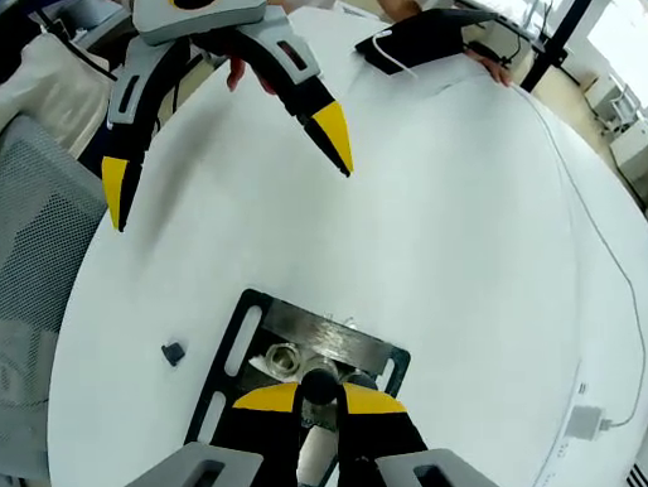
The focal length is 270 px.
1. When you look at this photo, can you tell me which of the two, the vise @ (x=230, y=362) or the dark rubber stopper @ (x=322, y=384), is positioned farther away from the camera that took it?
the vise
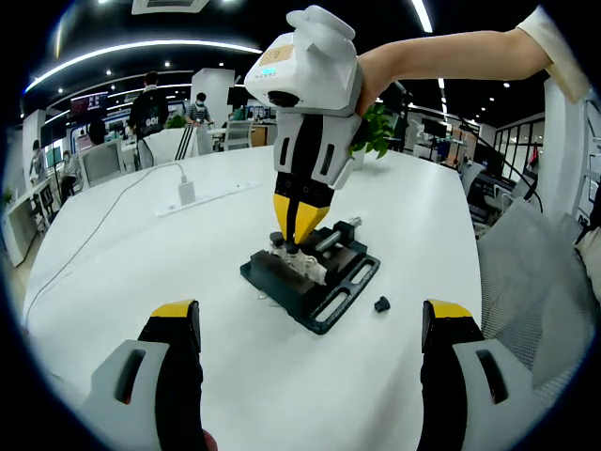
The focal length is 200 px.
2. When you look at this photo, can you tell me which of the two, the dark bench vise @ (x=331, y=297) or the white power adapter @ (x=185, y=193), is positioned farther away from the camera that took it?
the white power adapter
